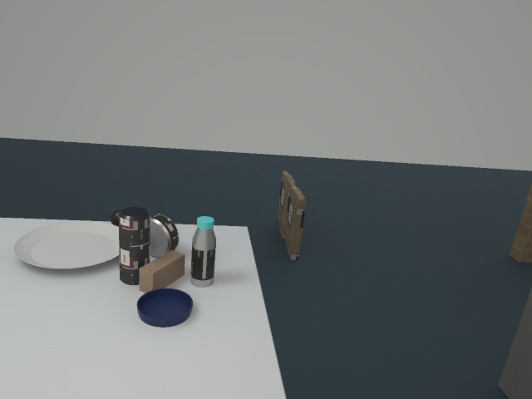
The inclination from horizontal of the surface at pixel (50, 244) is 0 deg.
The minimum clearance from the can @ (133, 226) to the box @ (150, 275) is 0.007 metres.
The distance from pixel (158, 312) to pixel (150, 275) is 0.071 metres.
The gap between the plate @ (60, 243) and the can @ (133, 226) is 0.034 metres.
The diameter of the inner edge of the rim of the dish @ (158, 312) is 0.084 metres.
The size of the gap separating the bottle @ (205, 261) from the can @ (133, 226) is 0.075 metres.
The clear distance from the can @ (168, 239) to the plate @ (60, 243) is 0.017 metres.
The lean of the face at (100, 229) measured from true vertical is 63 deg.
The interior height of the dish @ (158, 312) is 0.013 metres.
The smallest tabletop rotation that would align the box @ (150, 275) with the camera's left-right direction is 63 deg.
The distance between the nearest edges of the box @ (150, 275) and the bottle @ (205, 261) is 0.018 metres.
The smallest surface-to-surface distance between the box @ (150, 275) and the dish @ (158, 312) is 0.006 metres.
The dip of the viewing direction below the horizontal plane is 20 deg.
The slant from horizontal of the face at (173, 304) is 0 deg.
